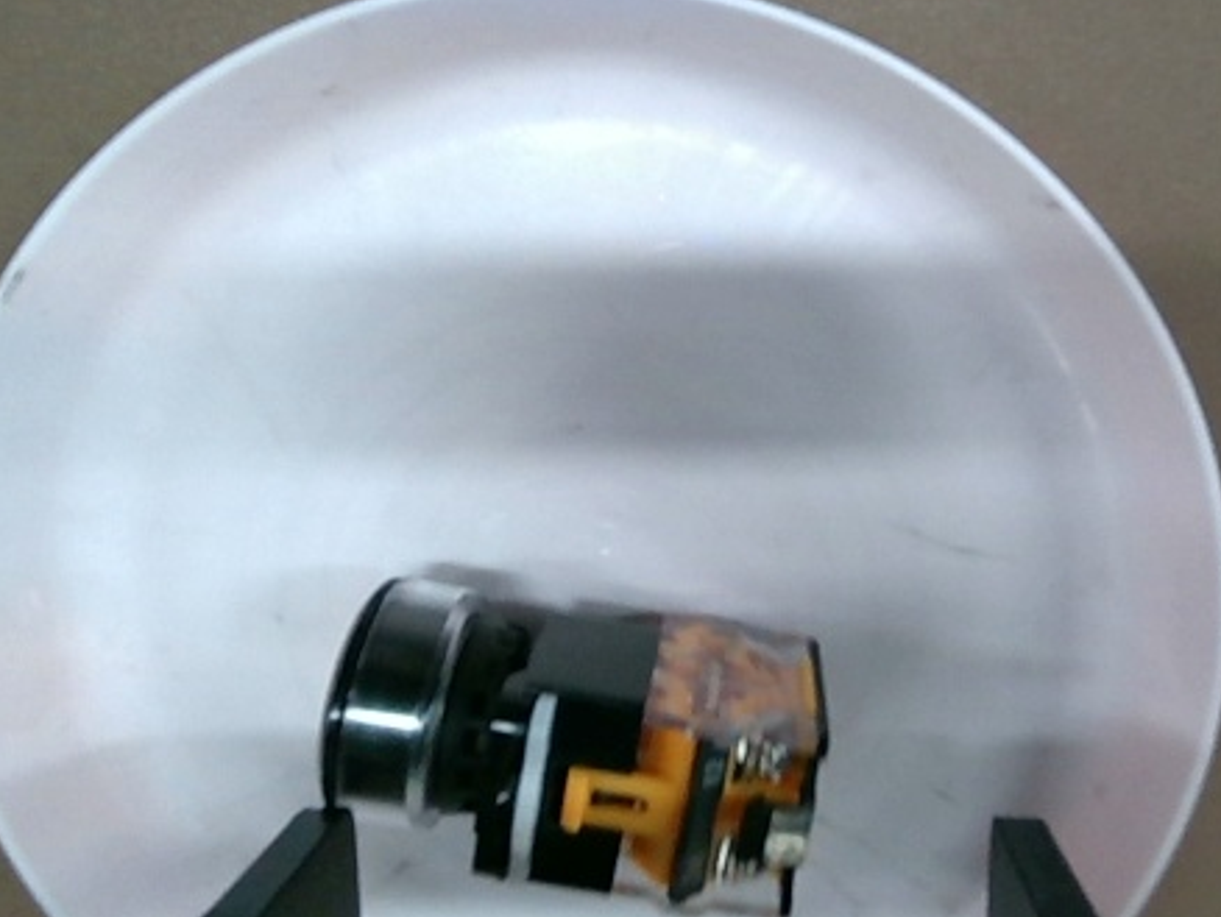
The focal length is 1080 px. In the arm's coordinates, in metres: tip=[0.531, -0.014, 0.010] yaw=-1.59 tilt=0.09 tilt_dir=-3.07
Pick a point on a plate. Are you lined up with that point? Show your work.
Plate: pixel (581, 338)
Going straight down, the gripper lands at: (682, 843)
Offset right in the image ≈ -0.013 m
Offset up in the image ≈ 0.076 m
Image right, in the arm's axes = (cos(yaw), sin(yaw)) = (cos(-1.59), sin(-1.59)) = (-0.019, -1.000)
Image up, in the arm's axes = (-sin(yaw), cos(yaw)) = (1.000, -0.019)
Move = offset right · image right + offset up · image up = -0.013 · (-0.019, -1.000) + 0.076 · (1.000, -0.019) = (0.076, 0.012) m
Goal = tip + move = (0.531, -0.014) + (0.076, 0.012) = (0.607, -0.002) m
Distance to move = √(0.076² + 0.012²) = 0.077 m
Lined up (within 0.02 m)? 0.077 ≥ 0.02, so no
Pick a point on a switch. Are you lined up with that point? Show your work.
Switch: pixel (609, 742)
Going straight down, the gripper lands at: (682, 843)
Offset right in the image ≈ -0.007 m
Offset up in the image ≈ 0.026 m
Image right, in the arm's axes = (cos(yaw), sin(yaw)) = (cos(-1.59), sin(-1.59)) = (-0.019, -1.000)
Image up, in the arm's axes = (-sin(yaw), cos(yaw)) = (1.000, -0.019)
Move = offset right · image right + offset up · image up = -0.007 · (-0.019, -1.000) + 0.026 · (1.000, -0.019) = (0.026, 0.007) m
Goal = tip + move = (0.531, -0.014) + (0.026, 0.007) = (0.557, -0.007) m
Distance to move = √(0.026² + 0.007²) = 0.027 m
Lined up (within 0.02 m)? 0.027 ≥ 0.02, so no
